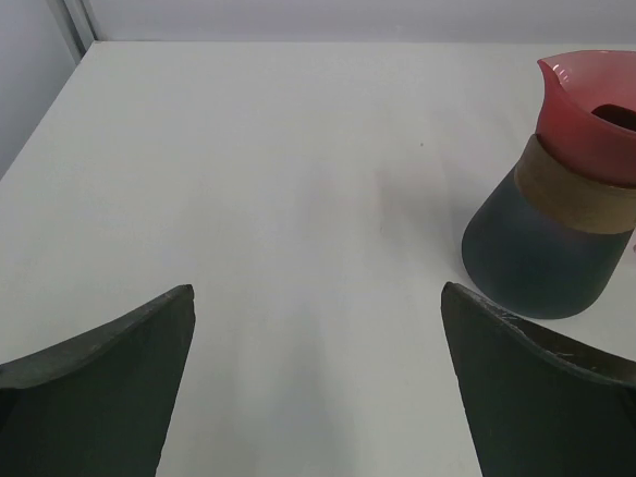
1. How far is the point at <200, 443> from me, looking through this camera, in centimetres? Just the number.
21.3
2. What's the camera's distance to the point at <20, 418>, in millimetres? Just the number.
64
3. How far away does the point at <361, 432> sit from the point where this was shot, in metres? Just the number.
0.216
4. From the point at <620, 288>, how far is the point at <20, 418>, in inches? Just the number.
12.6
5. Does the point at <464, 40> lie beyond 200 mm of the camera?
Yes.
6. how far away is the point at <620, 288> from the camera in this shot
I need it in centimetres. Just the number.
27.3
